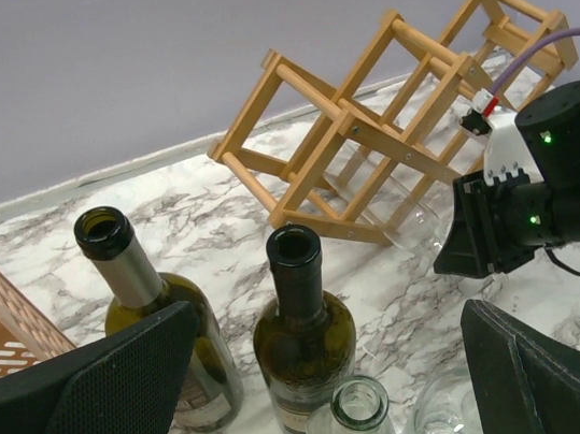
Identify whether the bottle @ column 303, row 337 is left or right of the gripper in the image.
left
